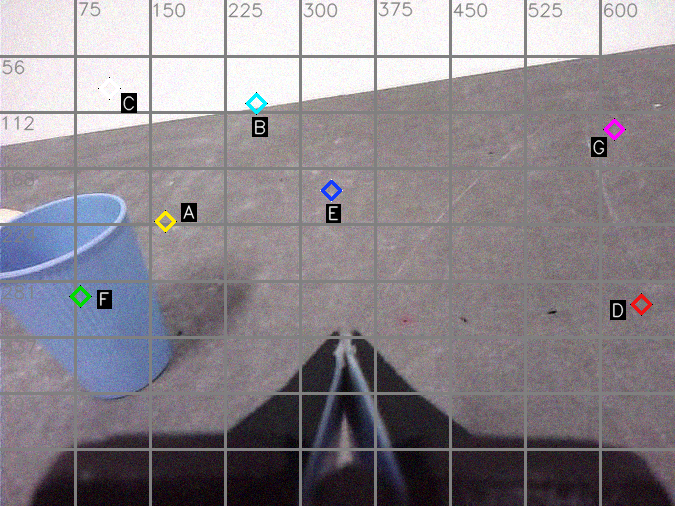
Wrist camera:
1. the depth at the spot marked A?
477 millimetres
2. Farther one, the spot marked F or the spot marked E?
the spot marked E
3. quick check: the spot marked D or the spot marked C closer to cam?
the spot marked D
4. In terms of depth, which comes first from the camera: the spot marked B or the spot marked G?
the spot marked G
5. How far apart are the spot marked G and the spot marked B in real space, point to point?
500 millimetres
